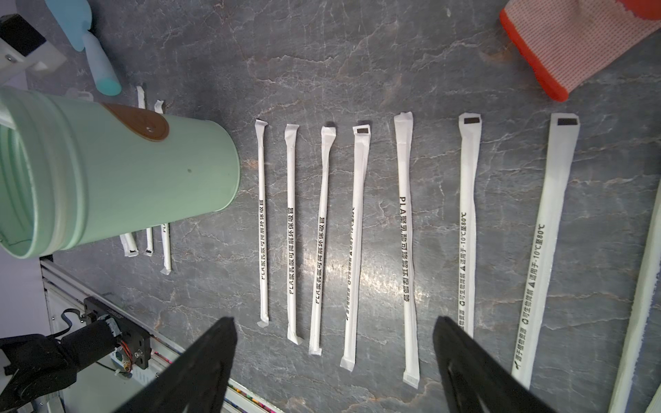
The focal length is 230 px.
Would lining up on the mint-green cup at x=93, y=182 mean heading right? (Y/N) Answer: N
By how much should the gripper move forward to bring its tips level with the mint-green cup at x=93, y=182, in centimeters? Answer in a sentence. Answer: In the pointing direction, the distance still to close between the jaws and the mint-green cup at x=93, y=182 is 7.9 cm.
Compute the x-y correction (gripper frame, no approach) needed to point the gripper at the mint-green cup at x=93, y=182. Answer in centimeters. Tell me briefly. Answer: Move 16.0 cm left and 2.9 cm up.
